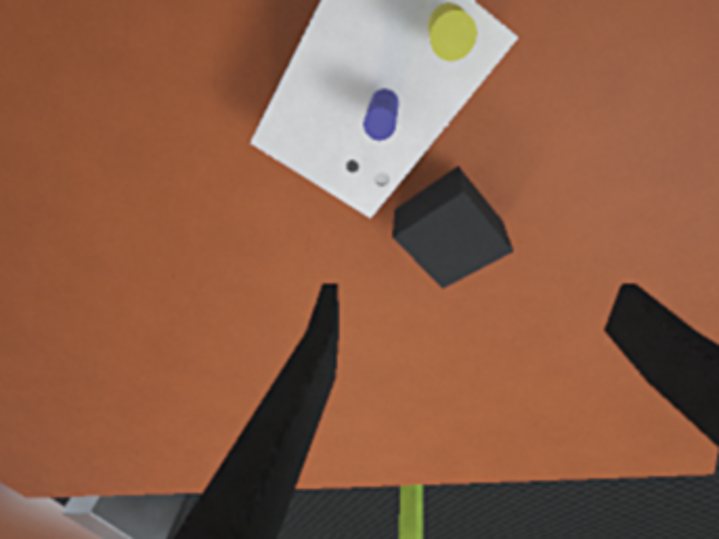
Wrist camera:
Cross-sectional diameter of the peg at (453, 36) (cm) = 2.3
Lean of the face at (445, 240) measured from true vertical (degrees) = 90
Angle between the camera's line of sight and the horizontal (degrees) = 50
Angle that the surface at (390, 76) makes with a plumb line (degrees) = 89
